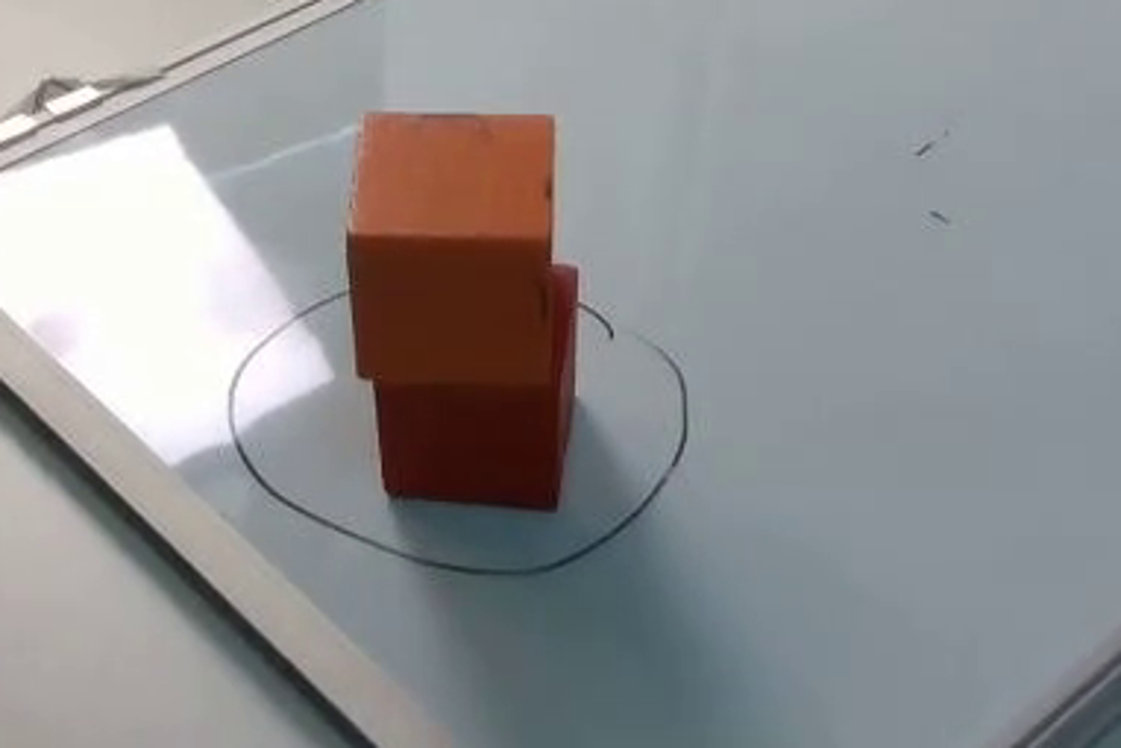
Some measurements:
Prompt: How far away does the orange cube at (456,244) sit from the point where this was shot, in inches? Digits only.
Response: 17

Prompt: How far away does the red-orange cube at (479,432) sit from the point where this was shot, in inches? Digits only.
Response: 19

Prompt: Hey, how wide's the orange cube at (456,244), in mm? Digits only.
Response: 49

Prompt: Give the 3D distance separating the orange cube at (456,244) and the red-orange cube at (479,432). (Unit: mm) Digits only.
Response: 67

